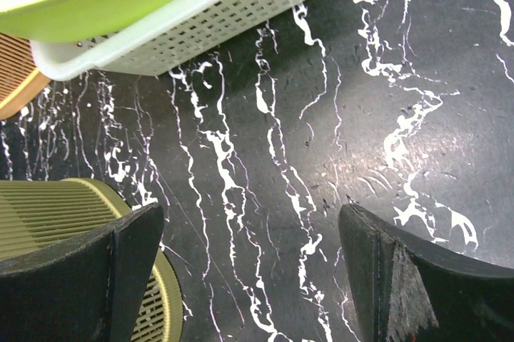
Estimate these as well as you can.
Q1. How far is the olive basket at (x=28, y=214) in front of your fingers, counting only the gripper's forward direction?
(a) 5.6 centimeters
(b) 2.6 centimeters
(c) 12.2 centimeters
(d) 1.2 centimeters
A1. a

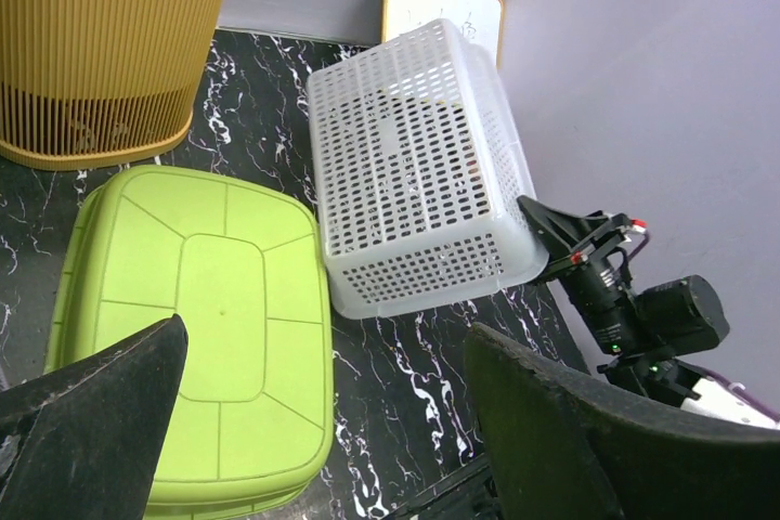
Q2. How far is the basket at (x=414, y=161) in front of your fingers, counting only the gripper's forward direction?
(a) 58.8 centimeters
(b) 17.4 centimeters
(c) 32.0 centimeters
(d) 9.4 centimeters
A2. c

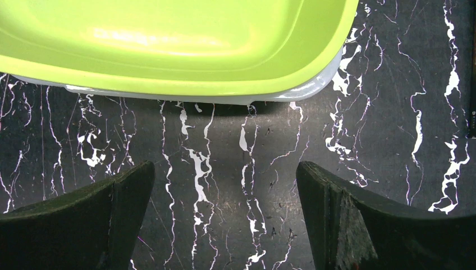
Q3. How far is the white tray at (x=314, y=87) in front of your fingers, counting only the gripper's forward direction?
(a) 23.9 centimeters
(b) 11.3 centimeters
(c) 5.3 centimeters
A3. c

